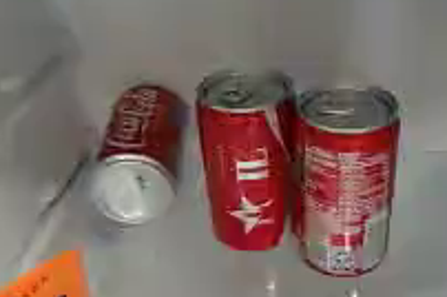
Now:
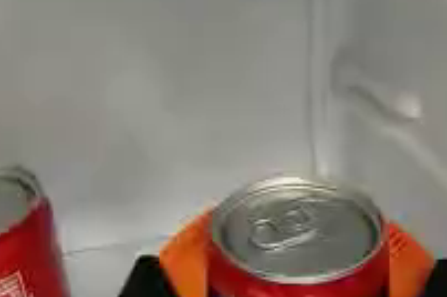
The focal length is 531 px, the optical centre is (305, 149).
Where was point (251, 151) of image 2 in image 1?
out of view
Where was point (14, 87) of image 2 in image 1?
[327, 29]
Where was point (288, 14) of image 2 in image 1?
out of view
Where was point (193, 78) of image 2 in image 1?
out of view
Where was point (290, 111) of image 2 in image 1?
out of view
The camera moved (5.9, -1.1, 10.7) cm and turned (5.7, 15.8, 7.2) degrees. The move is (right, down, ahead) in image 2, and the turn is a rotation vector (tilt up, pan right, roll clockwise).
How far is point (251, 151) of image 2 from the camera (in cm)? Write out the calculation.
Match in image 1: out of view, so can't triangulate
Depth ~ 36.1 cm
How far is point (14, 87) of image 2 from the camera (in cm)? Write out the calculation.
Match in image 1: (327, 29)
Lens distortion: small
Without the rotation = (327, 29) rotated by (-5.7, -15.8, -7.2) degrees = (167, 88)
Disparity in x = 167 - 14 = 153 px
Pixels from centre = 167 - 305 = -138 px
Depth = (focal length * move right - pixels from centre * move ahead) / disparity = (531 * 5.9 - (-138) * 10.7) / 153 = (3132.9 - (-1476.6)) / 153 = 4609.5 / 153 = 30.1 cm
